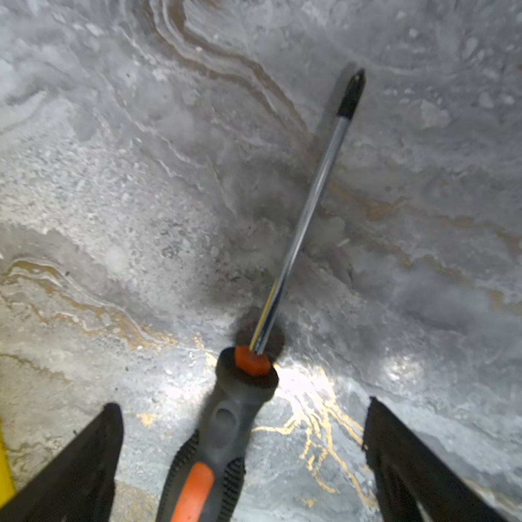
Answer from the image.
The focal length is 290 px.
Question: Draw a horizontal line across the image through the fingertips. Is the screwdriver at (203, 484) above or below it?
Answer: The screwdriver at (203, 484) appears below the fingertips in the image.

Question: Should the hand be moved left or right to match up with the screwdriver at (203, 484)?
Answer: Left, judging by the image.

